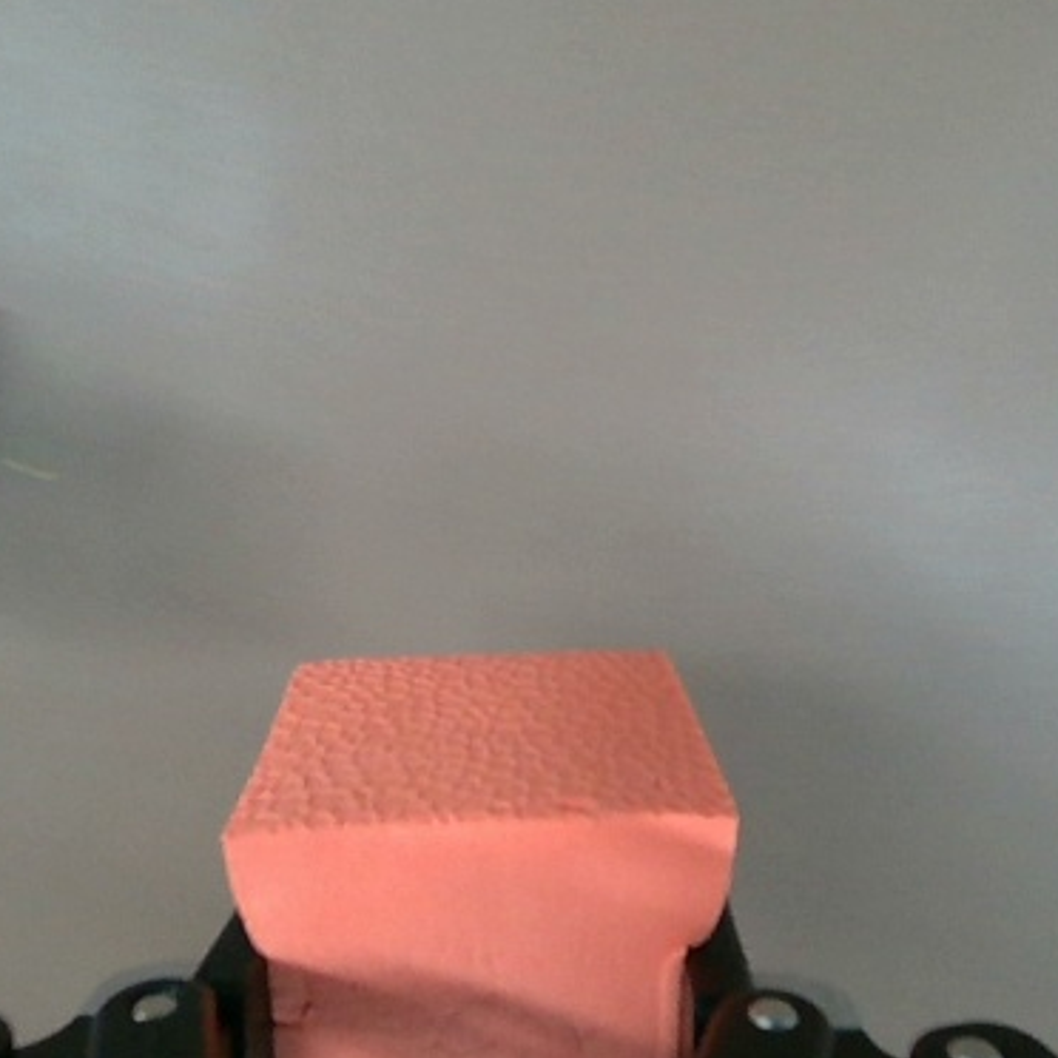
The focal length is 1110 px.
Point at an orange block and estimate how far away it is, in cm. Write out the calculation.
Position in the image: (479, 851)
Endpoints: (251, 930), (709, 930)
Size in pixels = 709 - 251 = 458 px
True size ~ 5.3 cm
Depth = focal length * true size / size in pixels = 1110 * 5.3 / 458 = 12.8 cm
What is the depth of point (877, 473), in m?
0.353
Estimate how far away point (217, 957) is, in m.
0.131
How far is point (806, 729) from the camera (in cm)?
36.5
